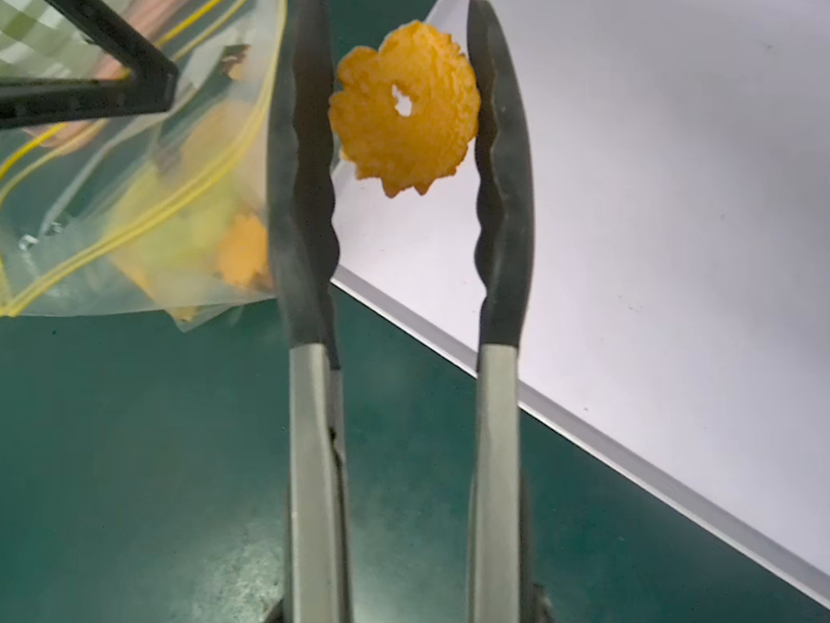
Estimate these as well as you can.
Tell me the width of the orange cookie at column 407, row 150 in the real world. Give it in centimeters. ~3.1 cm.
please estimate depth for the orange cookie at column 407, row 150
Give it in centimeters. ~11.3 cm.
